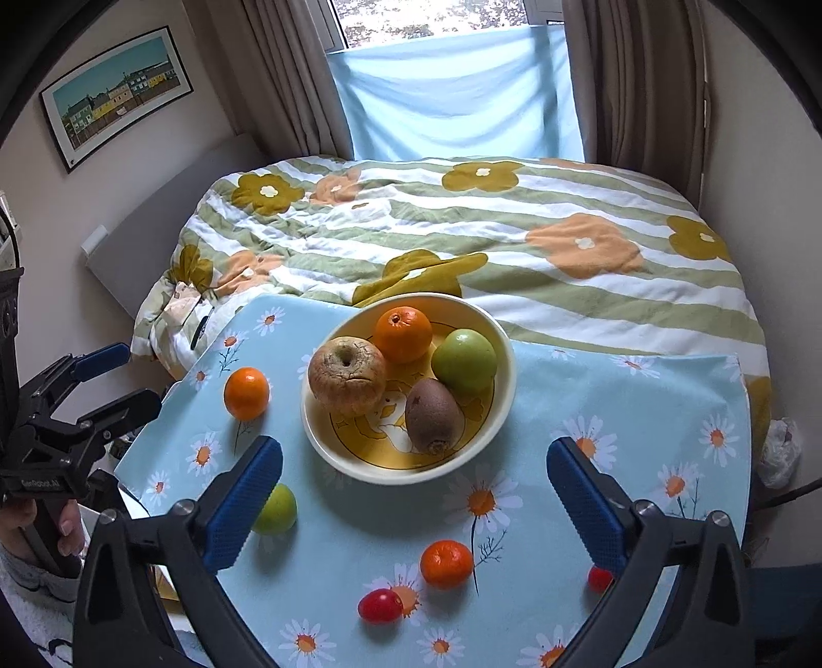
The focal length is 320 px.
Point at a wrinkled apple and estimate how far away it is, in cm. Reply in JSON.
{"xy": [347, 375], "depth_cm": 25.3}
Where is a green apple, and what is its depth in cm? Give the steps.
Location: (465, 360)
Endpoints: (444, 339), (488, 386)
Size in pixels = √((488 − 444)² + (386 − 339)²) = 64 px
Physical size ≈ 5.4 cm
Distance = focal length × physical size ÷ size in pixels = 320 × 5.4 ÷ 64 = 27.0 cm
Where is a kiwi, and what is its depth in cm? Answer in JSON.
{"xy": [432, 416], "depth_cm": 23.5}
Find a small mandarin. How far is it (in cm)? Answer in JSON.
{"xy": [446, 563], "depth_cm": 18.0}
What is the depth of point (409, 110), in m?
1.177
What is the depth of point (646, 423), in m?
0.223
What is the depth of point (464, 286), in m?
0.619
